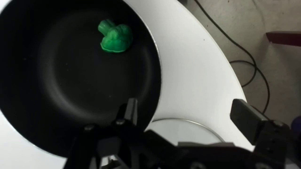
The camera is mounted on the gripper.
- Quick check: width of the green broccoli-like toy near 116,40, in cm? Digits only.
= 4.7
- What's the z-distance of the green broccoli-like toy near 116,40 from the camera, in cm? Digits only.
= 27.3
